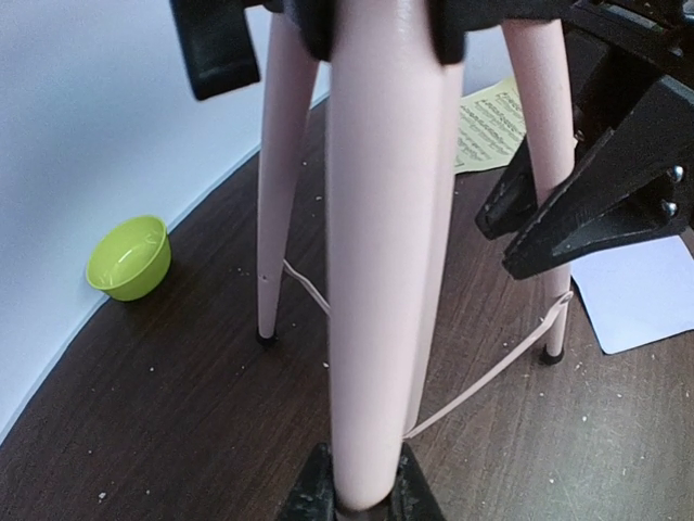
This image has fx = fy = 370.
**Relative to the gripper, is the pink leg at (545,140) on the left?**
Nope.

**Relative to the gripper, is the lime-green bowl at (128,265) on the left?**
Yep.

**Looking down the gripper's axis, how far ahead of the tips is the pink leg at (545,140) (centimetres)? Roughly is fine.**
Approximately 4 cm.

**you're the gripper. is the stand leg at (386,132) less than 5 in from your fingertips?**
Yep.

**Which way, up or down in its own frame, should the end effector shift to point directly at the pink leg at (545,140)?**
Up.

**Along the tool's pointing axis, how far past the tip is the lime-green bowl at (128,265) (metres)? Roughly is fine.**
Approximately 0.30 m.

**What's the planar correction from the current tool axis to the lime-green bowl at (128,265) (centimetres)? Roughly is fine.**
Left by 29 cm; down by 7 cm.

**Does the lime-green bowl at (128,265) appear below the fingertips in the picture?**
Nope.

